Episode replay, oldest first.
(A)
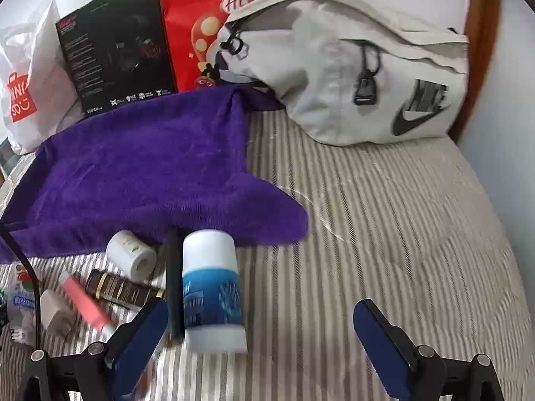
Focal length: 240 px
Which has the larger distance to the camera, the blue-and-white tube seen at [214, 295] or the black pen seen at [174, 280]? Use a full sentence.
Comparing how far the blue-and-white tube seen at [214, 295] and the black pen seen at [174, 280] are from the camera, the farther is the black pen.
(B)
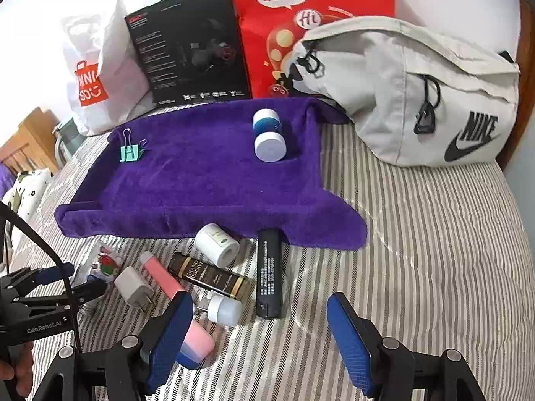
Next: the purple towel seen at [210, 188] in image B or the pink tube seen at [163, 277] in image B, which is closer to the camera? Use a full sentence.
Of the two, the purple towel seen at [210, 188] in image B and the pink tube seen at [163, 277] in image B, the one nearest the camera is the pink tube.
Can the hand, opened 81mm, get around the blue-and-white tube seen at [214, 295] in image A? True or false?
true
